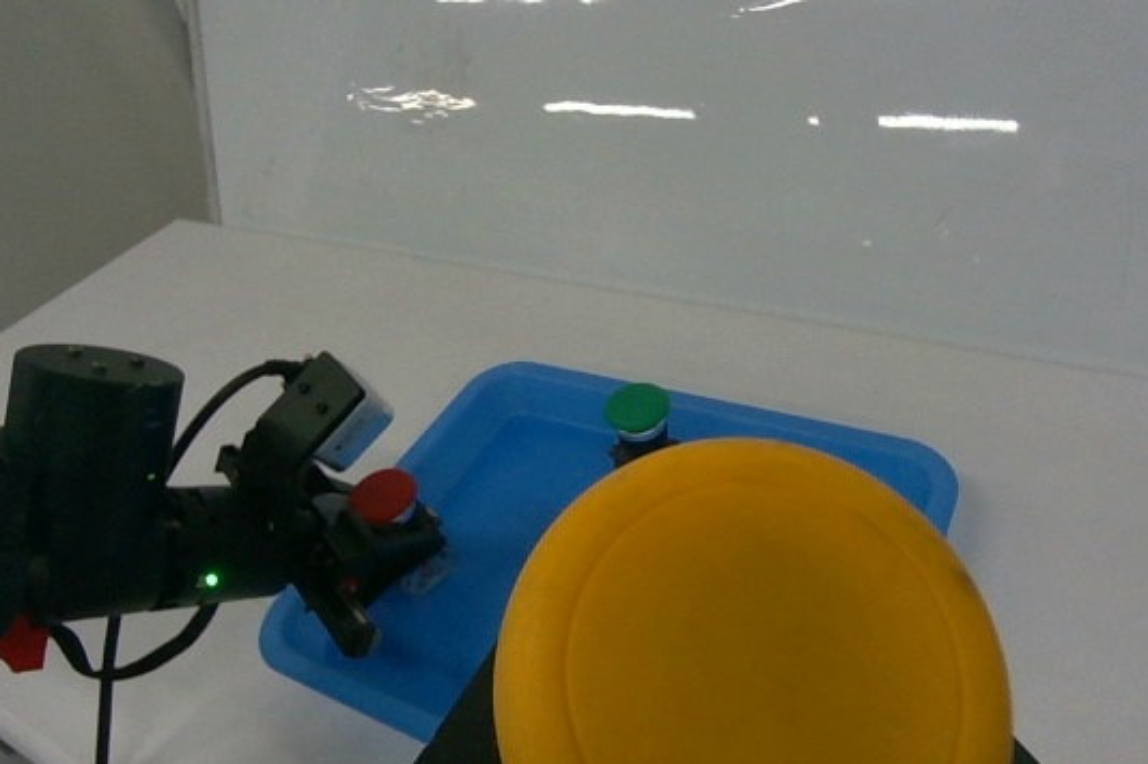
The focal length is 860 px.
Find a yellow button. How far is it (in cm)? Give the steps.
Position in the image: (754, 691)
Edge pixels: (496, 667), (1004, 667)
Span in pixels = 1004 - 496 = 508 px
Real span ~ 3.9 cm
Depth = focal length * real span / span in pixels = 860 * 3.9 / 508 = 6.6 cm
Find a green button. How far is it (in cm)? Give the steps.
Position in the image: (638, 409)
Edge pixels: (606, 409), (668, 409)
Span in pixels = 668 - 606 = 62 px
Real span ~ 3.5 cm
Depth = focal length * real span / span in pixels = 860 * 3.5 / 62 = 48.5 cm
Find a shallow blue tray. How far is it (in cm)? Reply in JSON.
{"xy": [520, 444], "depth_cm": 59.1}
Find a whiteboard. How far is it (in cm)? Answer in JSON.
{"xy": [955, 100], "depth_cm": 55.8}
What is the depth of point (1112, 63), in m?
0.508
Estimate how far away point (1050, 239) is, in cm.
55.7
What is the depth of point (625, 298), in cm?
70.7
